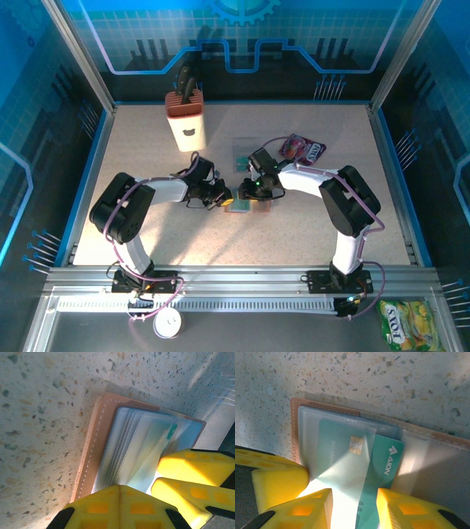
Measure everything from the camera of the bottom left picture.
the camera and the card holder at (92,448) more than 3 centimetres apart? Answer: yes
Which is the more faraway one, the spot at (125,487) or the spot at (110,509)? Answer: the spot at (125,487)
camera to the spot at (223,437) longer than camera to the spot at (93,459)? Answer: yes
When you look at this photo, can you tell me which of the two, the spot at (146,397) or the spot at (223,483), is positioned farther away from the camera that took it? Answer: the spot at (223,483)
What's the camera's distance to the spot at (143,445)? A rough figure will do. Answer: 9 centimetres
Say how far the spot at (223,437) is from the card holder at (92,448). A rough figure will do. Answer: 56 centimetres
